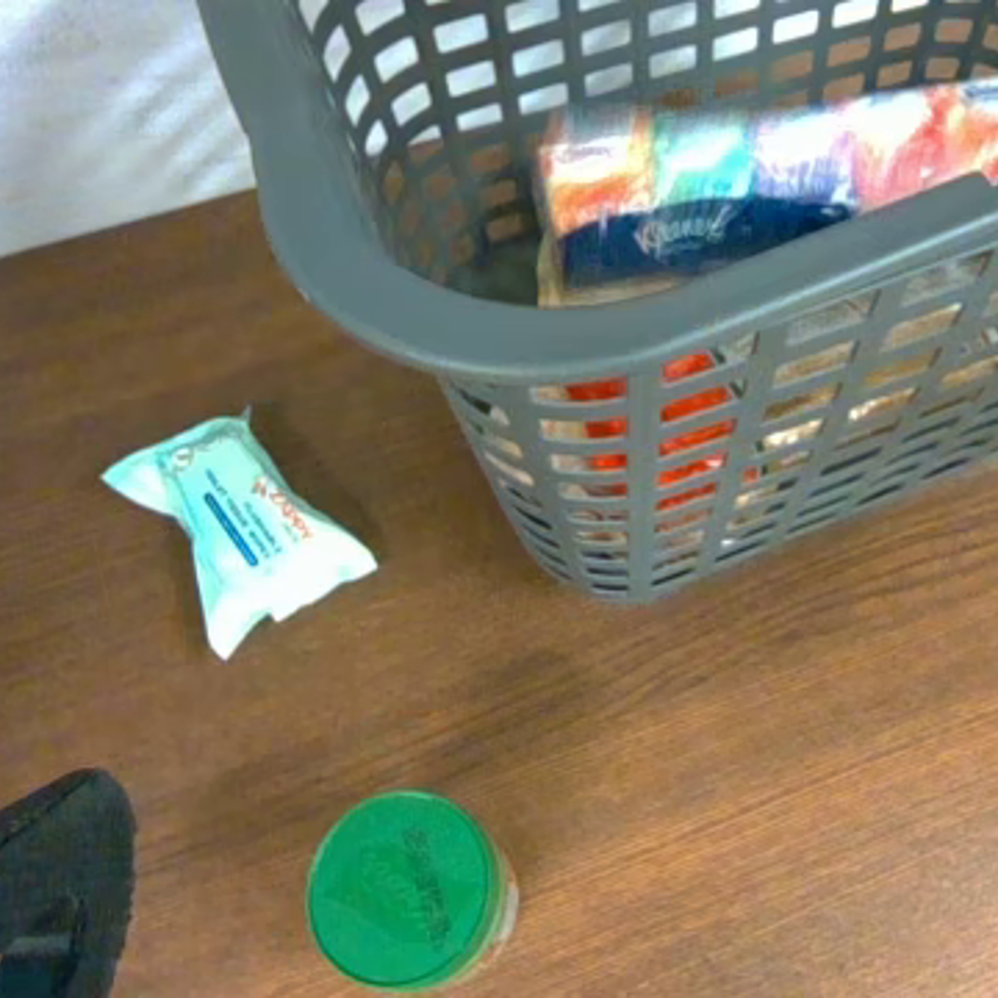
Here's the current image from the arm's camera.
### Suppose the frame gets spun around a half turn. Would the green-lidded jar located at [406, 888] then be to the right or left of the wipes packet located at [239, 528]?
left

### Poking the wipes packet located at [239, 528] so it moves away from the image's vertical centre line: right or left side?
right

### Does a band rising from the image's bottom edge touch the wipes packet located at [239, 528] before it touches the green-lidded jar located at [406, 888]?
no

